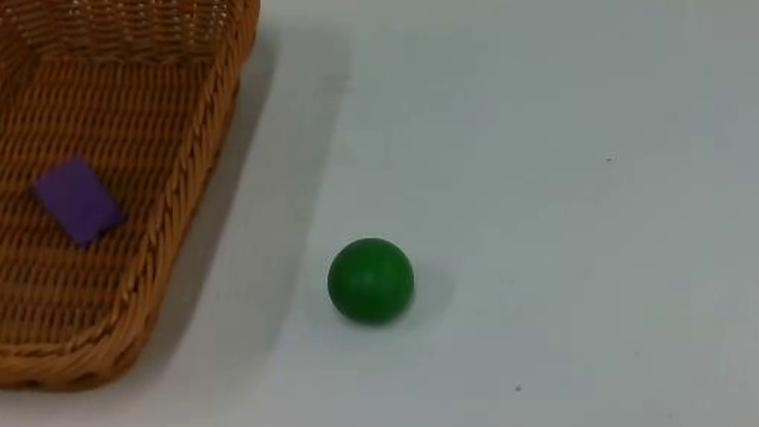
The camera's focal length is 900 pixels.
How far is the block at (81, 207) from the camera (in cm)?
46.7
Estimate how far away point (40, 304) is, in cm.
47.5
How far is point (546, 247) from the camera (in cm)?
50.4
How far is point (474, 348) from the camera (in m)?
0.461
